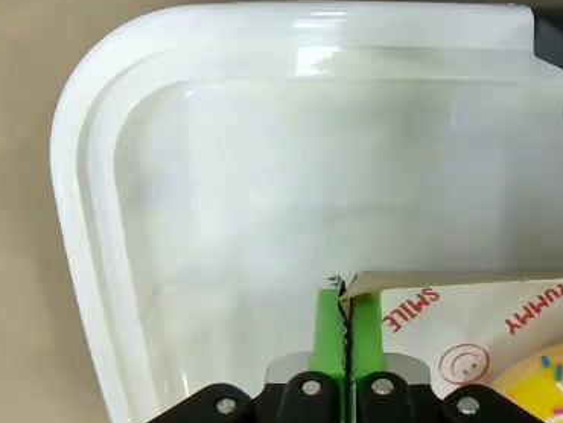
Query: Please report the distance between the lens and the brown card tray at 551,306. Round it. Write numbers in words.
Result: Sixteen centimetres
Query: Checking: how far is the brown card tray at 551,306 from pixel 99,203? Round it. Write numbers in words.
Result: Fourteen centimetres
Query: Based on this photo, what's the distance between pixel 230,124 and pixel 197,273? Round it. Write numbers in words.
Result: Five centimetres
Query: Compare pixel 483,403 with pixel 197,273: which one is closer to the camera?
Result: Pixel 483,403
